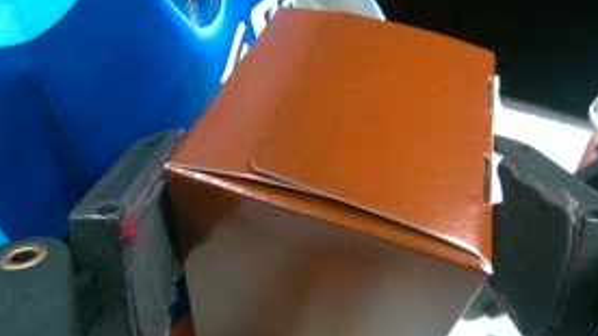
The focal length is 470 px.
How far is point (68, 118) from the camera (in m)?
0.074
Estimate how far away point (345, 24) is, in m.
0.114
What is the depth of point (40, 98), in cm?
6.7
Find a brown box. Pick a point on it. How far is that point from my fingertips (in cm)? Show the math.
Where the fingertips would meet: pixel (326, 177), depth ≈ 11.2 cm
Brown box: pixel (330, 181), depth ≈ 7.4 cm
Ahead = object depth − fingertip depth = 7.4 − 11.2 = -3.8 cm
Right of the fingertips ≈ -0.3 cm
Down from the fingertips ≈ -0.2 cm
Straight-line distance = √(ahead² + right² + down²) = √((-3.8)² + (-0.3)² + (-0.2)²) = 3.8 cm
